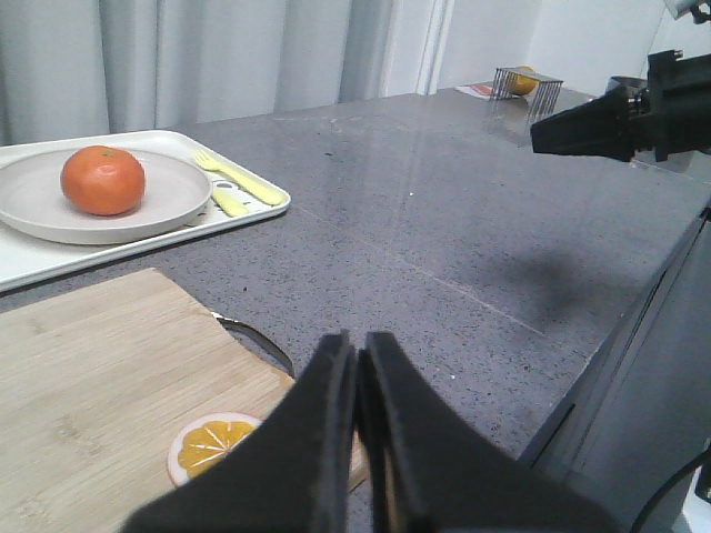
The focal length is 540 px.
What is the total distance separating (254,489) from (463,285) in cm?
46.8

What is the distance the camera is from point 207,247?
1.671 ft

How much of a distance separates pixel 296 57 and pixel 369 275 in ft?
2.044

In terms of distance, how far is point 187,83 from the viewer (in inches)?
32.23

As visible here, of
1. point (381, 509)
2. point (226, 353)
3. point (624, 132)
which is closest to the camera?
point (381, 509)

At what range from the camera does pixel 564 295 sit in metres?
0.529

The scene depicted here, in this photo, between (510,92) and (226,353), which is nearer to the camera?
(226,353)

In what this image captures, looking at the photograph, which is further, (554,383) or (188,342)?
(554,383)

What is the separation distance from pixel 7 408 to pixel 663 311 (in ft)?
3.238

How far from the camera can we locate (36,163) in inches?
22.24

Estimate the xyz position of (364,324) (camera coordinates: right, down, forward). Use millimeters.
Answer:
(7, 67, 438)

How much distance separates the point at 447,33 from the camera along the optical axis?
4.019 ft

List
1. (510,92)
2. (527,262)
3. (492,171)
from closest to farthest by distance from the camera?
1. (527,262)
2. (492,171)
3. (510,92)

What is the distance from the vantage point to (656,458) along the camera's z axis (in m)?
1.045

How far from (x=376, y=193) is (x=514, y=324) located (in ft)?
0.915

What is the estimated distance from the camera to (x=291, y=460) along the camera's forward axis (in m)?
0.069

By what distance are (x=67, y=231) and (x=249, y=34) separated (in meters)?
0.526

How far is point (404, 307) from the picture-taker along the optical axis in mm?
468

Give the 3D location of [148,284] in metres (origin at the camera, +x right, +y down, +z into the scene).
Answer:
(-0.159, 0.033, 0.418)

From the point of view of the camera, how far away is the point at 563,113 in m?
0.414

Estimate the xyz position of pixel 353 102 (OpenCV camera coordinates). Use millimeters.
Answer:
(-5, -283, 1107)

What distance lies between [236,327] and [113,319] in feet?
0.274

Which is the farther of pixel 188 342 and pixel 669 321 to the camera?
pixel 669 321
